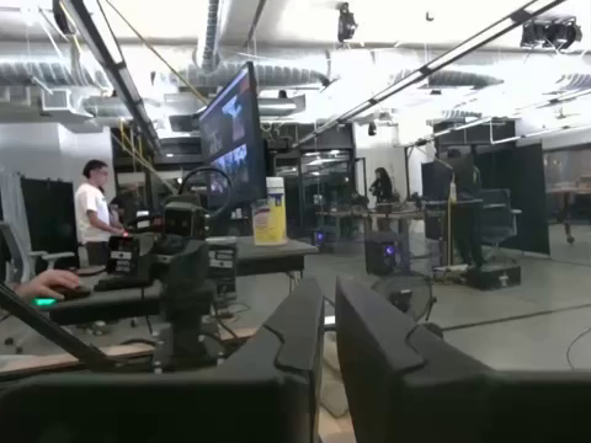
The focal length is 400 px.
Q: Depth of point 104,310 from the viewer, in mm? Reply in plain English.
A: The estimated depth of point 104,310 from the camera is 1020 millimetres.
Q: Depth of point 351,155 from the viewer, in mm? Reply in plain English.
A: The estimated depth of point 351,155 from the camera is 5671 millimetres.
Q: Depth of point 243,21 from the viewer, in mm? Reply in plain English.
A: The estimated depth of point 243,21 from the camera is 4196 millimetres.
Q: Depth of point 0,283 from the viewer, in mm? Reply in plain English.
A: The estimated depth of point 0,283 from the camera is 645 millimetres.
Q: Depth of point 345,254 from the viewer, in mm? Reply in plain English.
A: The estimated depth of point 345,254 from the camera is 5768 millimetres.
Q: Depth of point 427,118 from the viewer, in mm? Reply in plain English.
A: The estimated depth of point 427,118 from the camera is 5534 millimetres.
